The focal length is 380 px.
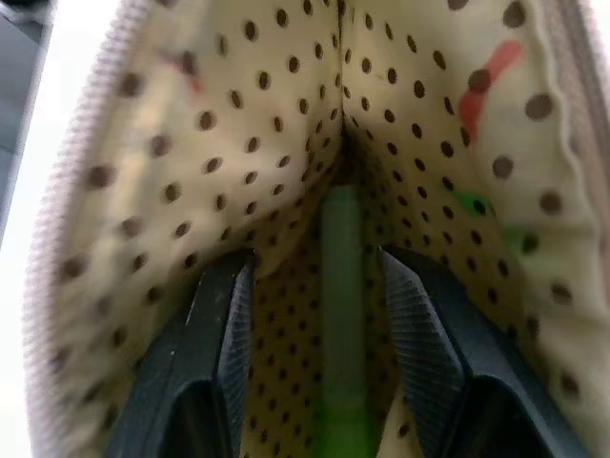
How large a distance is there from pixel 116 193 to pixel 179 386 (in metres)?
0.033

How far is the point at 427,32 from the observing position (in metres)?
0.071

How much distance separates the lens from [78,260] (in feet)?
0.197

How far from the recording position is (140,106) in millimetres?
63

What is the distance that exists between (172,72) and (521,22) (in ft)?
0.183

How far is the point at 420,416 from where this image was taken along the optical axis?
0.073 m

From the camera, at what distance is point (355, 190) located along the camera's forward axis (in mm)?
142

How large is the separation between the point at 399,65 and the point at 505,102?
0.102 feet

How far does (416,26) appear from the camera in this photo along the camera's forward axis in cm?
7.3

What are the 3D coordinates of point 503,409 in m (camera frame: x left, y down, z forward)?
(-0.032, 0.028, 0.058)

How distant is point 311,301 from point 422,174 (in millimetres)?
68

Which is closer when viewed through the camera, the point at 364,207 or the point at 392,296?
the point at 392,296

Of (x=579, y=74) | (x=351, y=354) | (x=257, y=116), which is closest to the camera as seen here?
(x=579, y=74)

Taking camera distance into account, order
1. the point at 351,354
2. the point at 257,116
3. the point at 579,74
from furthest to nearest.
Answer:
the point at 351,354
the point at 257,116
the point at 579,74

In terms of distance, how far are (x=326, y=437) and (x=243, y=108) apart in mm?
116

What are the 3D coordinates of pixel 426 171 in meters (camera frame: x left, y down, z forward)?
(-0.032, -0.015, 0.095)

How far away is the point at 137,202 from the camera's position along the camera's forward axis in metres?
0.064

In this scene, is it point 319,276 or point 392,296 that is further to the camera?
point 319,276

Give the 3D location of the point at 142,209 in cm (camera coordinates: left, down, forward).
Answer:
(2.7, -0.4, 6.4)

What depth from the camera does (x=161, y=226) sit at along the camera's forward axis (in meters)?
0.068

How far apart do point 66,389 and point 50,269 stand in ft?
0.068

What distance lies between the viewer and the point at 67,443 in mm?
62
